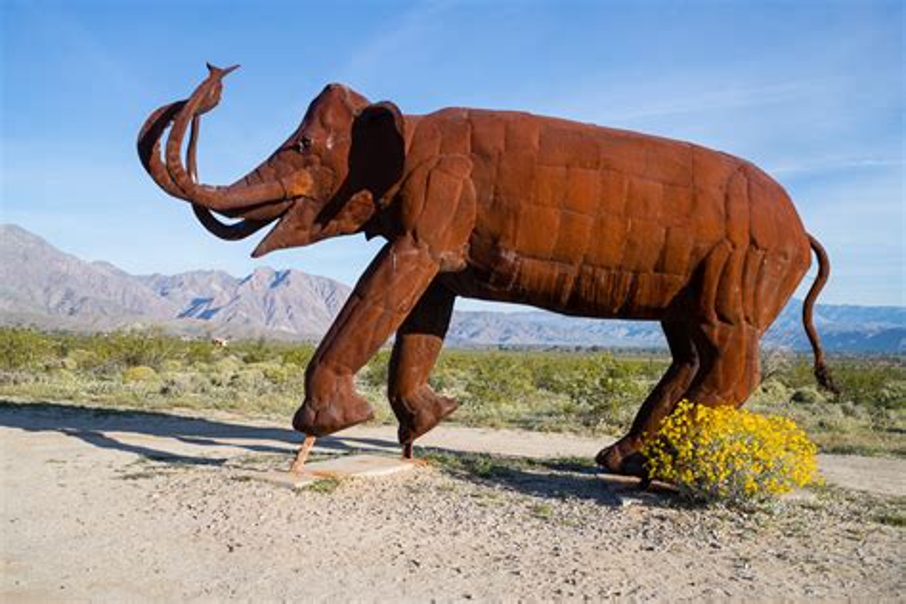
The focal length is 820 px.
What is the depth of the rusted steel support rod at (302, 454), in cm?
807.0
